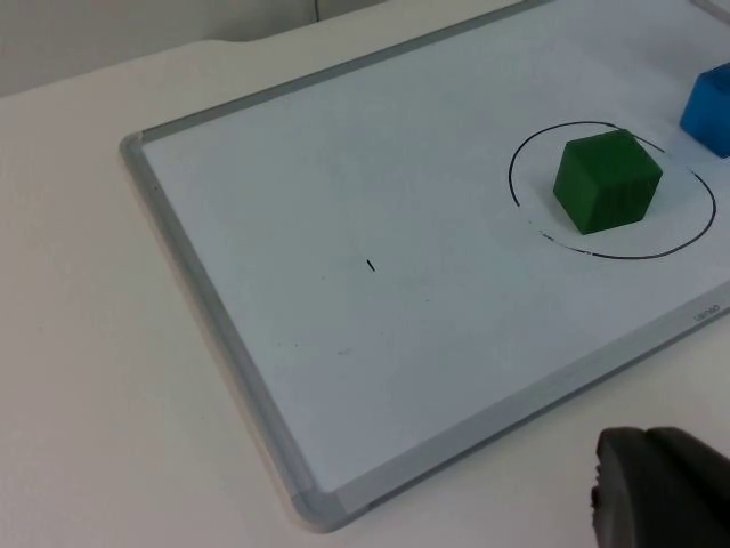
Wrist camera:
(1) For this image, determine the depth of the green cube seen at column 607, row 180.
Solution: Roughly 482 mm
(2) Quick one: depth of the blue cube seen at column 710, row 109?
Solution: Roughly 565 mm
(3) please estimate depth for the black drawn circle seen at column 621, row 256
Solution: Roughly 506 mm
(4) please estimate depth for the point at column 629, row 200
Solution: Roughly 500 mm
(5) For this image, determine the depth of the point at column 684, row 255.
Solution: Roughly 505 mm
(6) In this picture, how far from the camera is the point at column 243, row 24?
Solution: Roughly 744 mm
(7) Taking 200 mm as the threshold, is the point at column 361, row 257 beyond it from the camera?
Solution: Yes
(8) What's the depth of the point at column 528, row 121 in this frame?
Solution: Roughly 610 mm
